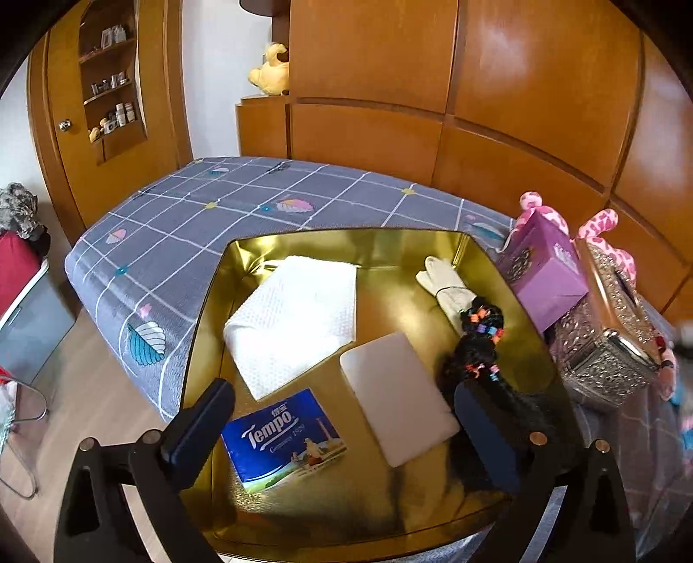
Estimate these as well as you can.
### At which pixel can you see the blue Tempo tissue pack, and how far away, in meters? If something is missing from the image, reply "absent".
<284, 440>, 0.147 meters

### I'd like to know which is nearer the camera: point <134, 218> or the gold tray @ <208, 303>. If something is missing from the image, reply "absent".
the gold tray @ <208, 303>

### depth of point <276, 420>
about 0.155 meters

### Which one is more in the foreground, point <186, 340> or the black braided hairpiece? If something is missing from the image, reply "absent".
the black braided hairpiece

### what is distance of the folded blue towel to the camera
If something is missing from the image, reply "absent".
absent

